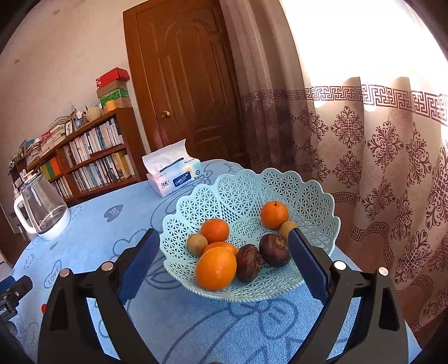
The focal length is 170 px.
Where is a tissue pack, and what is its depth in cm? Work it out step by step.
Location: (170, 166)
Endpoints: (148, 179), (192, 157)
Size in the image = √((192 − 148)² + (179 − 157)²) = 49 px
Actual size ≈ 12.6 cm
Distance from the camera = focal length × actual size / size in the image = 170 × 12.6 / 49 = 43.7 cm
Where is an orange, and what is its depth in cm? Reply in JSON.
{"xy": [215, 271], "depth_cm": 14.0}
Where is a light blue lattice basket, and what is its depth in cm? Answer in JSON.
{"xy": [235, 198], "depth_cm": 28.8}
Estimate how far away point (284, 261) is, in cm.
16.2
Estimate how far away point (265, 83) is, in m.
0.755
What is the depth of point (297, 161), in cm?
87.8
